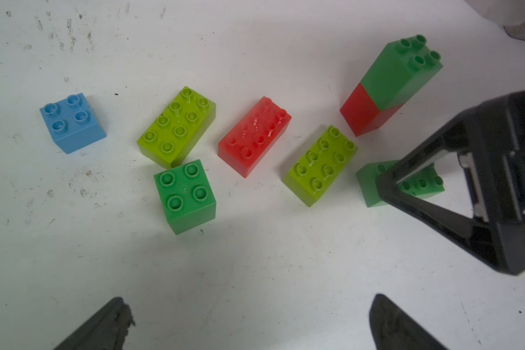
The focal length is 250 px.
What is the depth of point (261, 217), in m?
0.20
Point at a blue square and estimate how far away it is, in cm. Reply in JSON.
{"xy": [72, 121], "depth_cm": 18.4}
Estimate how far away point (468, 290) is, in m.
0.20
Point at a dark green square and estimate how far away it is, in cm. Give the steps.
Position in the image: (186, 195)
Edge pixels: (163, 205), (210, 188)
Size in the image = sqrt((210 - 163)^2 + (205 - 188)^2) = 50 px
Physical size ≈ 3.0 cm
Distance = focal length * physical size / size in the image = 250 * 3.0 / 50 = 15.0 cm
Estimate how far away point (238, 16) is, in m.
0.28
